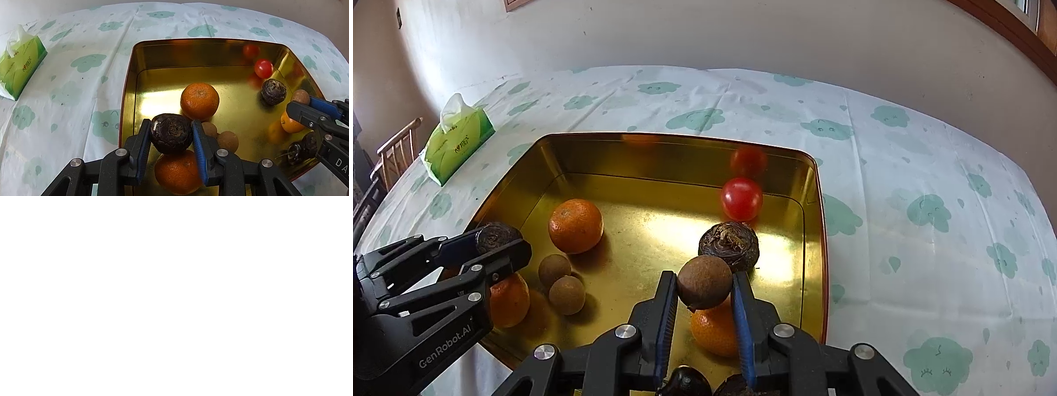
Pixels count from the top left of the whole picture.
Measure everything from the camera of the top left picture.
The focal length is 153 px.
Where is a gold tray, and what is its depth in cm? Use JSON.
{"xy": [127, 94], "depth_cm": 13.5}
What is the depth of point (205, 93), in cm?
15.0
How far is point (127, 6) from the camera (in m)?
0.385
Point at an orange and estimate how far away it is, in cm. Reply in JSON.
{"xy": [179, 172], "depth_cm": 9.7}
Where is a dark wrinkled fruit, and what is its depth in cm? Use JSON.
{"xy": [171, 133], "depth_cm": 10.2}
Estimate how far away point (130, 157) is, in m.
0.074
